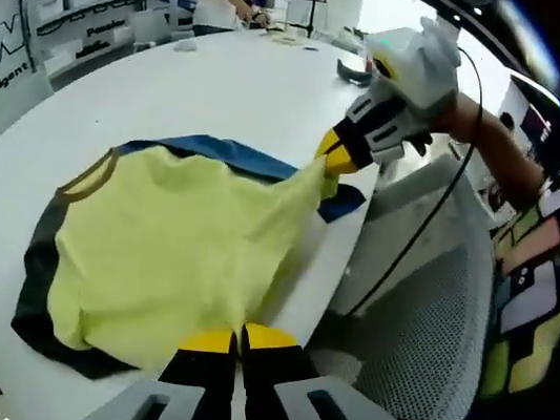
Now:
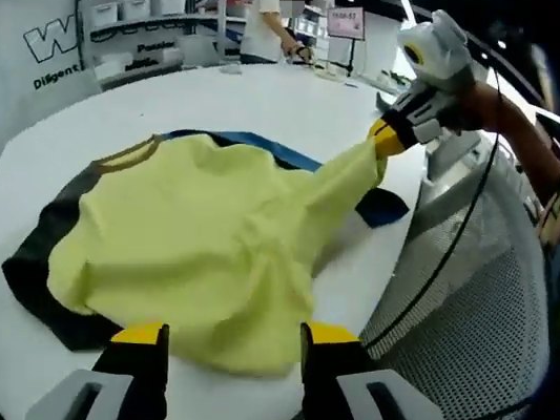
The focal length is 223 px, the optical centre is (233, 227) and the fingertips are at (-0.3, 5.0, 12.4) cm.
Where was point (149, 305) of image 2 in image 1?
[140, 338]
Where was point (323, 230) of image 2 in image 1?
[278, 251]
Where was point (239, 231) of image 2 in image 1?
[205, 259]
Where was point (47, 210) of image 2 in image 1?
[31, 257]
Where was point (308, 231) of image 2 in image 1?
[264, 255]
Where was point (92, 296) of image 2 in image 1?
[90, 334]
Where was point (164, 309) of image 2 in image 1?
[152, 341]
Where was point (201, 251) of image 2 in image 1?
[176, 285]
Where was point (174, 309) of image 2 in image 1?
[161, 340]
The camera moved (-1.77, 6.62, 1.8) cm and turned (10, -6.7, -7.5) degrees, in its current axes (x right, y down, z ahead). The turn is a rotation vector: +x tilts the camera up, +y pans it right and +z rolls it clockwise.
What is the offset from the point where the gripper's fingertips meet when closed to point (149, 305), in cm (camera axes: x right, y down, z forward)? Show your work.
In image 1: (140, 338)
Lens distortion: too large to triangulate
Depth ≈ 15.7 cm
Right of the camera ≈ -6.5 cm
Down from the camera ≈ 6.0 cm
From the fingertips = (right, down, depth) − fingertips = (-6.5, 6.0, 15.7) − (-0.3, 5.0, 12.4) = (-6.2, 1.0, 3.3) cm
Would closing now pinch that exact spot? no
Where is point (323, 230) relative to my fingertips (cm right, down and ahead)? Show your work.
In image 1: (278, 251)
Lens distortion: small
Without the rotation = (278, 251) rotated by (-10, 6.7, 7.5) degrees = (302, 301)
Disparity in y = 301 − 230 = 71 px
Pixels from centre = 301 − 227 = 74 px
Depth = (focal length × move down − pixels from centre × move ahead) / disparity = (223 × 6.62 − 74 × 1.8) / 71 = (1476.26 − 133.2) / 71 = 1343.06 / 71 = 18.9 cm
Right of the camera ≈ 8.1 cm
Down from the camera ≈ 0.3 cm
From the fingertips = (right, down, depth) − fingertips = (8.1, 0.3, 18.9) − (-0.3, 5.0, 12.4) = (8.4, -4.7, 6.5) cm
Would closing now pinch that exact spot? no
